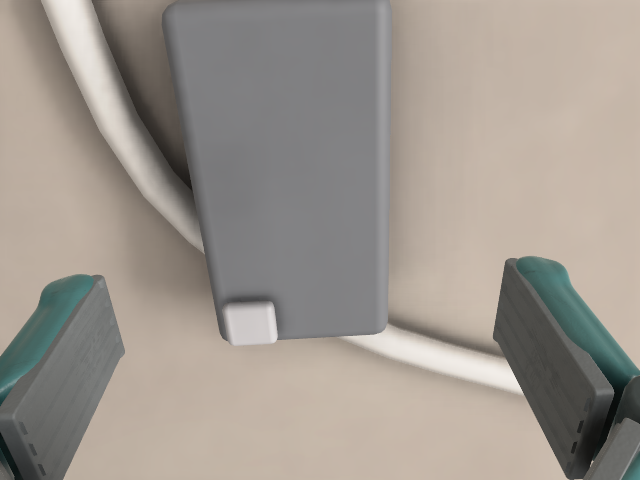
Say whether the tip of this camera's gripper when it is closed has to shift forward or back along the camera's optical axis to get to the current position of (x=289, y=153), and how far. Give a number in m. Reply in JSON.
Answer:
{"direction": "forward", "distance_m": 0.042}

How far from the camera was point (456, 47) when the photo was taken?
7.68 inches

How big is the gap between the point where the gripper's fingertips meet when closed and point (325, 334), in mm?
84

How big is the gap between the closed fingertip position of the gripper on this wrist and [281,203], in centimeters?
5.9

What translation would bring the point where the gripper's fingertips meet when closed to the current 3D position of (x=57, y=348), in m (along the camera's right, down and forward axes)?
(-0.049, 0.005, -0.029)

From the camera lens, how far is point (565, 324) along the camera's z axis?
0.106m

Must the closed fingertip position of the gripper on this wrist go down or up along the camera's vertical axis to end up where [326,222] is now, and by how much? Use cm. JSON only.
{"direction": "up", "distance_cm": 2.3}

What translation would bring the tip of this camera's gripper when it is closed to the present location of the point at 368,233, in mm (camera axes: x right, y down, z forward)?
(21, -19, 57)

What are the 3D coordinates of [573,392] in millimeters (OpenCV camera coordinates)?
(46, 28, 97)

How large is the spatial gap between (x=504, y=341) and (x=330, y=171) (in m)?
0.081

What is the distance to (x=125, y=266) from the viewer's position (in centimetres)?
23.9

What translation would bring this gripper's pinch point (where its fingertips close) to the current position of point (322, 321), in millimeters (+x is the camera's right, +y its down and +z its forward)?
(4, 16, 77)

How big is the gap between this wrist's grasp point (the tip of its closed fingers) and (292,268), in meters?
0.065

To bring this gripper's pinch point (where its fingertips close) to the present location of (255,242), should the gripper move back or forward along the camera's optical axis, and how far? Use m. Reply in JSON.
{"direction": "forward", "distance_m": 0.058}

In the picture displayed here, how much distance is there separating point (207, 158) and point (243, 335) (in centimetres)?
7.1

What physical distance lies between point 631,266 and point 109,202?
234mm

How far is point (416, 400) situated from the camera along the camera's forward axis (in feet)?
0.934

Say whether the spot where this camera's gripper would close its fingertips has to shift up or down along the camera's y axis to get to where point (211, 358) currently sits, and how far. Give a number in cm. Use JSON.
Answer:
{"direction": "down", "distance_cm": 4.3}

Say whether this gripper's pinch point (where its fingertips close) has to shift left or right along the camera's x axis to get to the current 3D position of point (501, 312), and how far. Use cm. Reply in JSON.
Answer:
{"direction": "right", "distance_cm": 4.8}

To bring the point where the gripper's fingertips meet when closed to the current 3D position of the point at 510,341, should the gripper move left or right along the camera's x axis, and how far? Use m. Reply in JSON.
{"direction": "right", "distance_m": 0.049}
